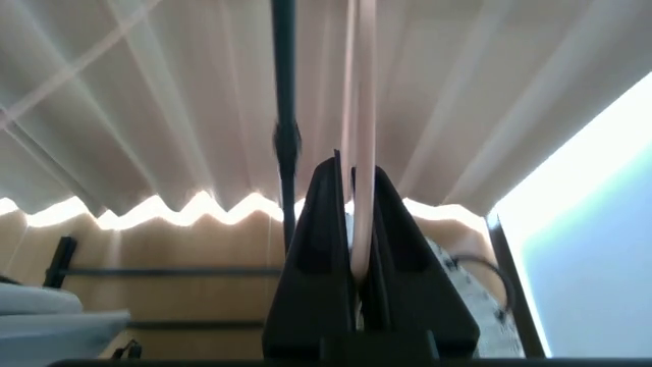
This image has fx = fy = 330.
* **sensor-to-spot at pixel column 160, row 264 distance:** 1058 millimetres
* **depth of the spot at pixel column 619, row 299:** 738 millimetres
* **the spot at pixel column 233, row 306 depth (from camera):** 1025 millimetres
